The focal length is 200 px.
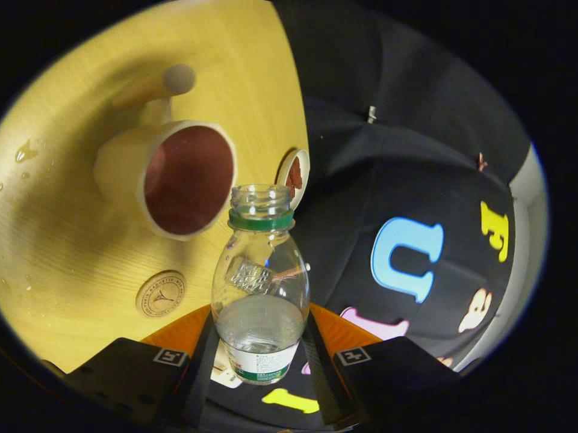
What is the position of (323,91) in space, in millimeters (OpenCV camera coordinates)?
(190, -688, 751)

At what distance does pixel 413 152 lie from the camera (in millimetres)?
804

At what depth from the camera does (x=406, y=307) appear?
52.3 centimetres

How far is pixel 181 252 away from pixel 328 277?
0.483 m

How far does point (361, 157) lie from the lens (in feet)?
2.800

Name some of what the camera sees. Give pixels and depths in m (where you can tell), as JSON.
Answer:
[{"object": "round coaster", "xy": [161, 293], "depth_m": 0.239}, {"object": "table", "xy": [53, 252]}, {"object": "bottle", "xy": [261, 282], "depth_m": 0.093}, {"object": "cup", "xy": [173, 180]}]

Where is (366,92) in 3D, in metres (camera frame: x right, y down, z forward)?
(0.379, -0.649, 0.674)

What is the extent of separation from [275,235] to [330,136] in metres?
0.964

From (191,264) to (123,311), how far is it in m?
0.161

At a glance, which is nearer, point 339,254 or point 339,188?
point 339,254

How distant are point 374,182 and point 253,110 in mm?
615

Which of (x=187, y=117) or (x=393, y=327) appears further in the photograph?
(x=393, y=327)

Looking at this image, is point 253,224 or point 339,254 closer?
point 253,224

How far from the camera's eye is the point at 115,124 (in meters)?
0.109

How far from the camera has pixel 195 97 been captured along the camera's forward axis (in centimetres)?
19.4

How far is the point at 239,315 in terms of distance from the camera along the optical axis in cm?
9.3

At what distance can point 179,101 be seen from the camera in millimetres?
173

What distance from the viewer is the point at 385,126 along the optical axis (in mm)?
812
